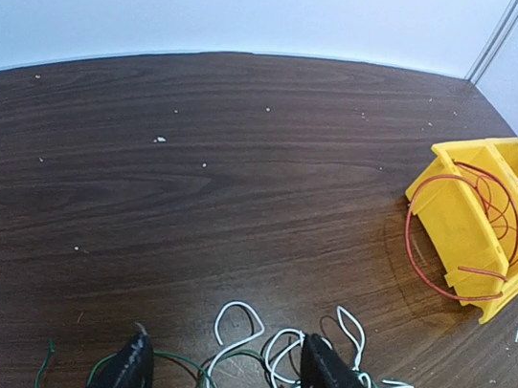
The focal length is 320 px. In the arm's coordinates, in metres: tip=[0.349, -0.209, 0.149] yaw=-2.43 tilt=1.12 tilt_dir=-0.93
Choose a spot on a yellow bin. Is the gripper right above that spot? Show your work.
Yellow bin: pixel (448, 206)
Where the gripper would land: (198, 381)
Error right in the picture ≈ 0.235 m
Error up in the picture ≈ 0.135 m
Picture right, in the arm's axes = (cos(yaw), sin(yaw)) = (cos(-2.43), sin(-2.43)) = (-0.757, -0.653)
Picture up, in the arm's axes = (-sin(yaw), cos(yaw)) = (0.653, -0.757)
Move = error right · picture right + error up · picture up = 0.235 · (-0.757, -0.653) + 0.135 · (0.653, -0.757) = (-0.090, -0.256) m
Goal = tip + move = (0.349, -0.209) + (-0.090, -0.256) = (0.259, -0.465) m
Distance to move = √((-0.090)² + (-0.256)²) = 0.271 m
Lined up (within 0.02 m)? 0.271 ≥ 0.02, so no
